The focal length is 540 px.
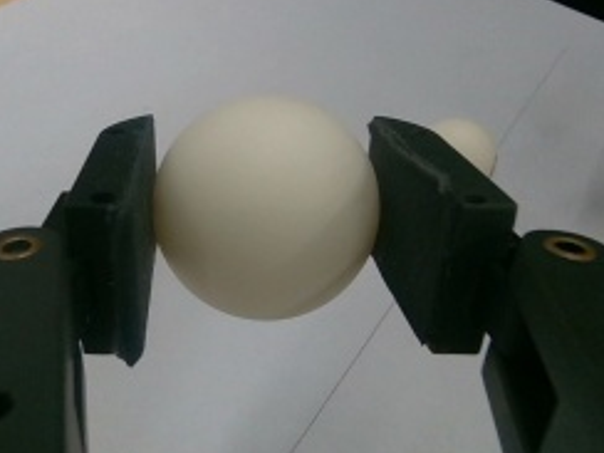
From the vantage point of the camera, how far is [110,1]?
353 mm

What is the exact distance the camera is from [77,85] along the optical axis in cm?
29.4

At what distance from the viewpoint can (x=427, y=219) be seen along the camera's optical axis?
0.091m

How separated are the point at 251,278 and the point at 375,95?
26.7cm

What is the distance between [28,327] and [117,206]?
0.024 m

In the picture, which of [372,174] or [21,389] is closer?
[21,389]

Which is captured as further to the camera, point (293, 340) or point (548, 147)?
point (548, 147)

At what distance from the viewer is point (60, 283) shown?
0.066 metres

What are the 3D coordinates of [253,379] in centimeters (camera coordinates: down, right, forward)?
(6.1, -2.0, 21.4)

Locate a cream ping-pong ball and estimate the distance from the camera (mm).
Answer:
(266, 209), 97 mm

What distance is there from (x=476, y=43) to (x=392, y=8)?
67 mm

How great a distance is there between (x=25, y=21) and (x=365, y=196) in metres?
0.314

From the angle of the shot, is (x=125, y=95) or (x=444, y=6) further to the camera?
(x=444, y=6)

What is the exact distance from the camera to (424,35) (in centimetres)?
39.7

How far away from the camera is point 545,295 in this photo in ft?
0.239

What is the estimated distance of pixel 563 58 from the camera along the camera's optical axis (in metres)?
0.411

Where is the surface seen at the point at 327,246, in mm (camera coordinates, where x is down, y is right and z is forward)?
(4, 4, 100)

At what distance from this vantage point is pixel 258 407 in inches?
8.19
